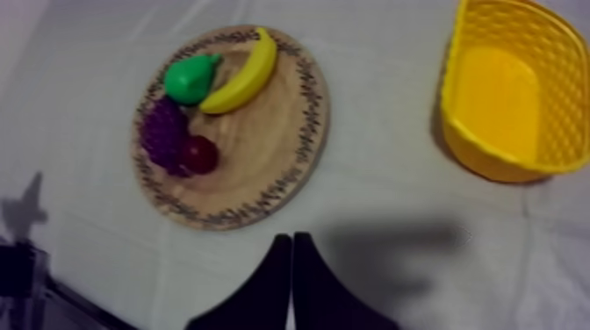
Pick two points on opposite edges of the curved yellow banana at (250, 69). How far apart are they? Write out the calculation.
Real span ≈ 12.6 cm
Endpoints: (218, 113), (272, 40)
Span in pixels = √((272 - 218)² + (113 - 40)²) = 91 px
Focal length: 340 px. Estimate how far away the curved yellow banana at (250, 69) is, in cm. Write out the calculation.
Distance from the camera = focal length × real span / span in pixels = 340 × 12.6 / 91 = 47.1 cm
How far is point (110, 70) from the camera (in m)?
0.56
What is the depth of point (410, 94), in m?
0.43
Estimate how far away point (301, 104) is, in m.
0.44
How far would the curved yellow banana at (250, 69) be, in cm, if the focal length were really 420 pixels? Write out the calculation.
Distance from the camera = focal length × real span / span in pixels = 420 × 12.6 / 91 = 58.2 cm
